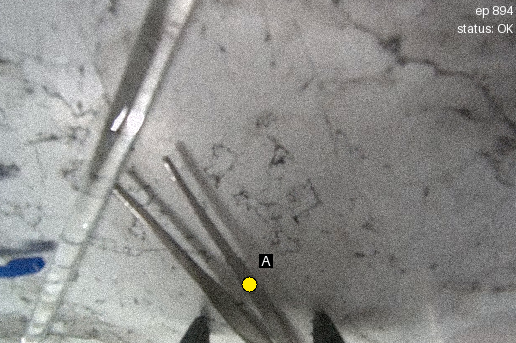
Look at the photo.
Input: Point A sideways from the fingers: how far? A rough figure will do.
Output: About 1 millimetre to the left, I think.
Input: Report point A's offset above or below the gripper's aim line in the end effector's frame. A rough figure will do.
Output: Target offset 20 millimetres up.
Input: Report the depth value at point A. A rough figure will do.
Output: Roughly 87 millimetres.
